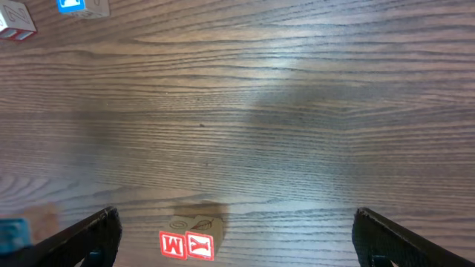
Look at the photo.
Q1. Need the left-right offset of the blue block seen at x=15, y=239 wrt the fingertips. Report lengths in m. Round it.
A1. left: 0.17

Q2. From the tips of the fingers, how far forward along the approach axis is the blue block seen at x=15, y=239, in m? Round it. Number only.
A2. 0.06

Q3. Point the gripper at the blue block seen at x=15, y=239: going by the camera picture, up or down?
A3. down

